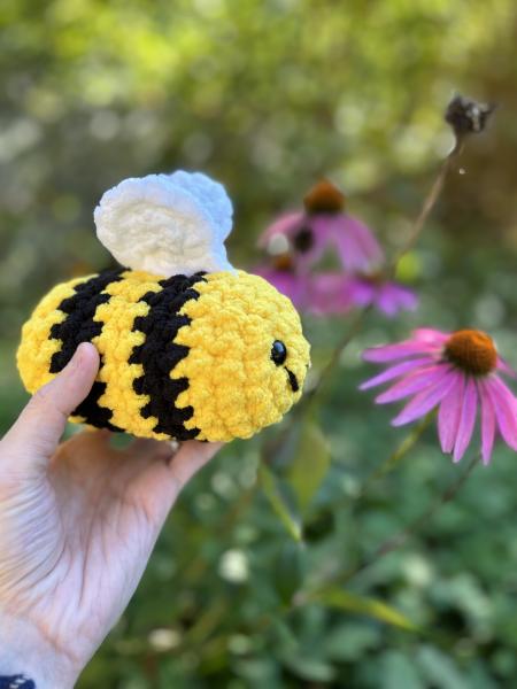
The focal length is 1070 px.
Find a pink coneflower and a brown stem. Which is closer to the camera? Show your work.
Pink coneflower: at (323, 232), depth ≈ 79.1 cm
Brown stem: at (392, 268), depth ≈ 65.5 cm
Comparison: 65.5 < 79.1
Closer: brown stem
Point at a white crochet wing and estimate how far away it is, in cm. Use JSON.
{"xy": [167, 223], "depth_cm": 54.7}
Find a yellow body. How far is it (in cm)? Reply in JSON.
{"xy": [206, 365], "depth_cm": 52.2}
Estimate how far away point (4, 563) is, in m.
0.55
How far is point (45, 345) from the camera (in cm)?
55.2
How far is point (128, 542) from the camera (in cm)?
61.5
